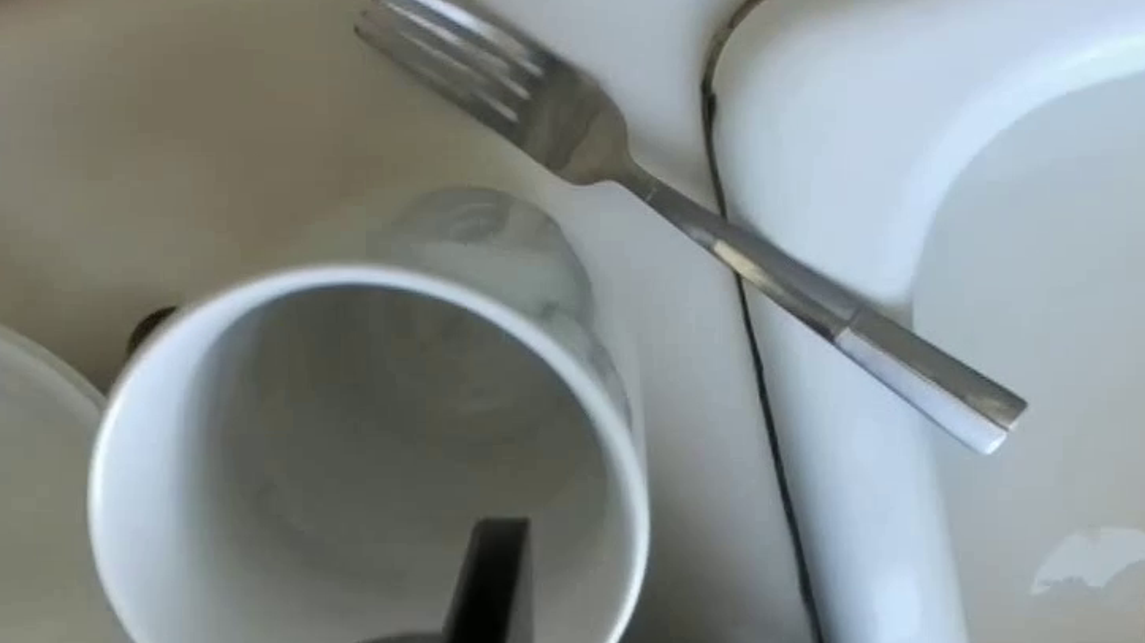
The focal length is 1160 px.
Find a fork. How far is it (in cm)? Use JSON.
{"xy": [461, 51], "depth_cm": 30.4}
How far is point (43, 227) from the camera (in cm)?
32.7
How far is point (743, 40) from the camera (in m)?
0.301
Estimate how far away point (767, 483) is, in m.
0.353
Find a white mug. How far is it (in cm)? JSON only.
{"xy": [384, 399], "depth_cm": 32.4}
